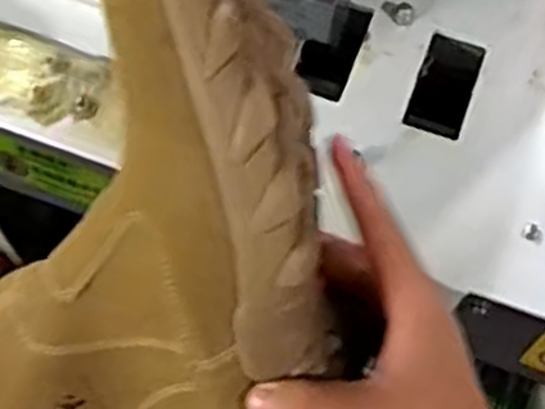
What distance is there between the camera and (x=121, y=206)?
0.366 m

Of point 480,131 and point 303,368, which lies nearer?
point 303,368

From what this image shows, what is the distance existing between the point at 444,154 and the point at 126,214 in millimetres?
281

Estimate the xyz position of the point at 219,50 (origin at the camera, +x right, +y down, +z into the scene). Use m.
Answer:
(-0.019, -0.054, 0.310)

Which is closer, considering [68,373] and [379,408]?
[379,408]

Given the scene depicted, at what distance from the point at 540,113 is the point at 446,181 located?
0.265ft

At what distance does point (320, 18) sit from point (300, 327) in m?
0.268

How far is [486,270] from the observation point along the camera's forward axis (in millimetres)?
557

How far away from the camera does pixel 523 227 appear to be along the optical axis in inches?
22.38

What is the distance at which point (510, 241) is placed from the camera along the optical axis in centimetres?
56.5

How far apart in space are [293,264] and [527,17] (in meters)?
0.369

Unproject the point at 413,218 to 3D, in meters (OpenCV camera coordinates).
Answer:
(0.087, 0.008, 0.565)

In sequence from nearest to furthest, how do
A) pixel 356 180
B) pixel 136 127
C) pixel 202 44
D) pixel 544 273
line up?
pixel 202 44 → pixel 136 127 → pixel 356 180 → pixel 544 273

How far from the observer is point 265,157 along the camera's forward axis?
0.315 meters

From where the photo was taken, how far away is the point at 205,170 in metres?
0.325

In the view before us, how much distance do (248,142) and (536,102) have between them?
13.48 inches

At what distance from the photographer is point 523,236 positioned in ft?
1.860

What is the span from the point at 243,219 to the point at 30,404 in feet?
0.482

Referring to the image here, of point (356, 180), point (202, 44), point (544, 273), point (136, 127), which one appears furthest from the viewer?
point (544, 273)

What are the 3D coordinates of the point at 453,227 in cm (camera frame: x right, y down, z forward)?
(11.2, 1.4, 56.6)

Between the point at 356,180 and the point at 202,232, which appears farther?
the point at 356,180

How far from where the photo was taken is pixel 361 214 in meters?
0.392

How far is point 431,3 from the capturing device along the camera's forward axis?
0.628 metres
